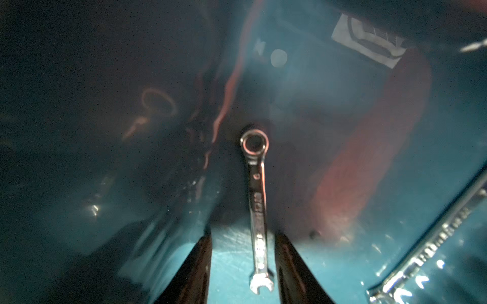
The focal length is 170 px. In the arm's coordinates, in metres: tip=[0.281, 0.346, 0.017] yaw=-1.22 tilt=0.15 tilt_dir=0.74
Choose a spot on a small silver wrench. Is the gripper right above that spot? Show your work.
Small silver wrench: at (256, 210)
Spot straight below the gripper: (242, 245)
Offset right in the picture: about 0.008 m
Offset up in the picture: about 0.024 m
Picture right, in the arm's axes = (cos(yaw), sin(yaw)) = (cos(-1.22), sin(-1.22)) = (0.344, -0.939)
Picture up, in the arm's axes = (-sin(yaw), cos(yaw)) = (0.939, 0.344)
Move = offset right * picture right + offset up * picture up = 0.008 * (0.344, -0.939) + 0.024 * (0.939, 0.344) = (0.025, 0.001) m
Goal = tip + move = (0.281, 0.346) + (0.025, 0.001) = (0.306, 0.347) m
Distance to move = sqrt(0.025^2 + 0.001^2) = 0.025 m
Lined up (within 0.02 m)? 0.025 >= 0.02, so no
